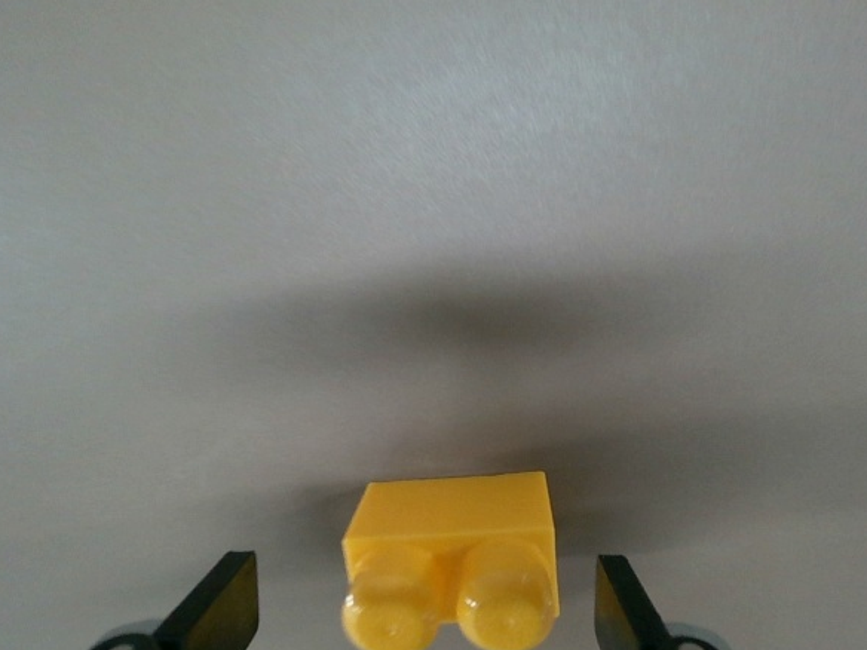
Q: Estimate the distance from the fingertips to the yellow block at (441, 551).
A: 6 mm
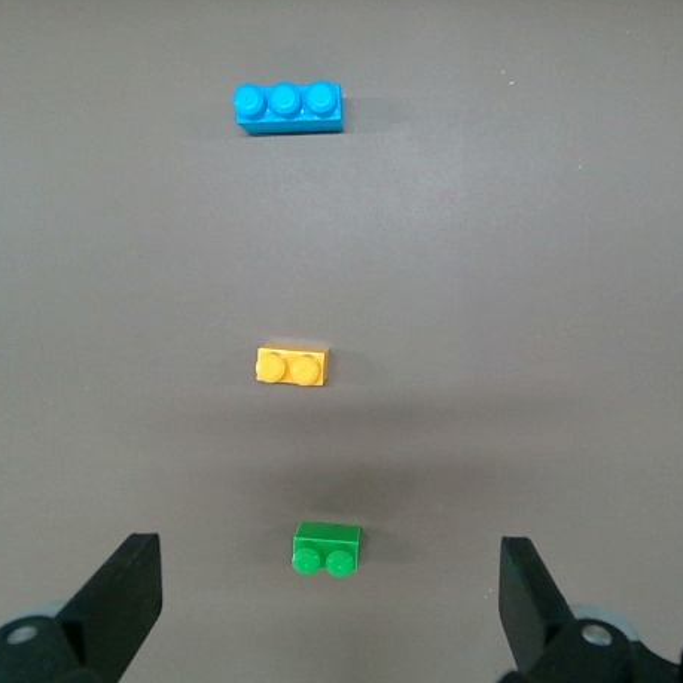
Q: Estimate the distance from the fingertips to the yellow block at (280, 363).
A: 371 mm
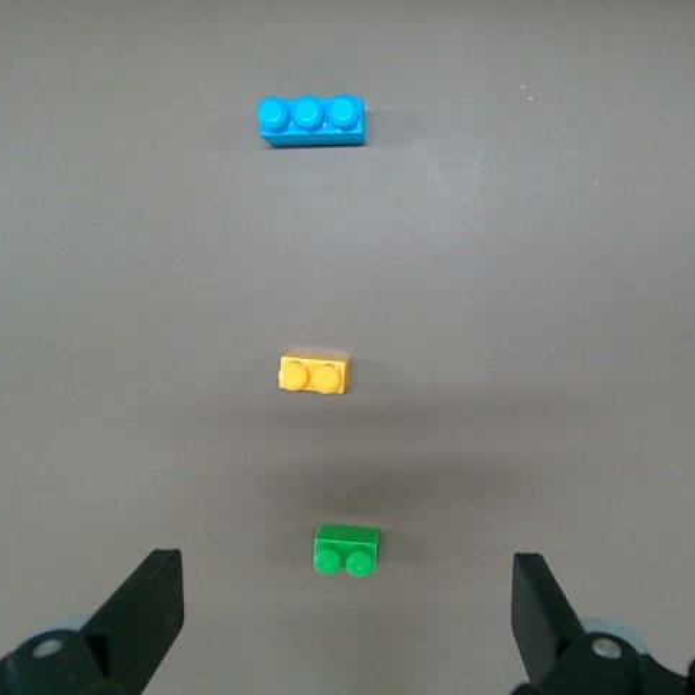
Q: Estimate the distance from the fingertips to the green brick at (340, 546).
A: 419 mm
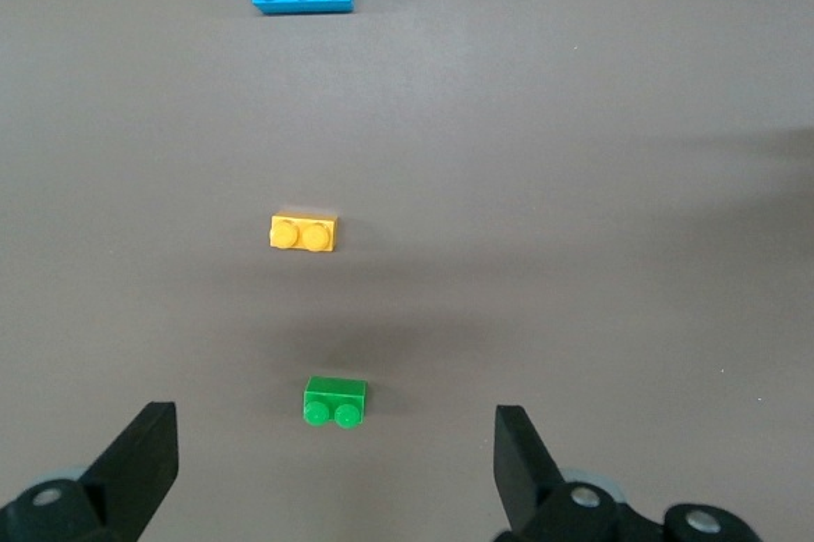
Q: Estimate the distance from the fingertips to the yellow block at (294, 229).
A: 374 mm
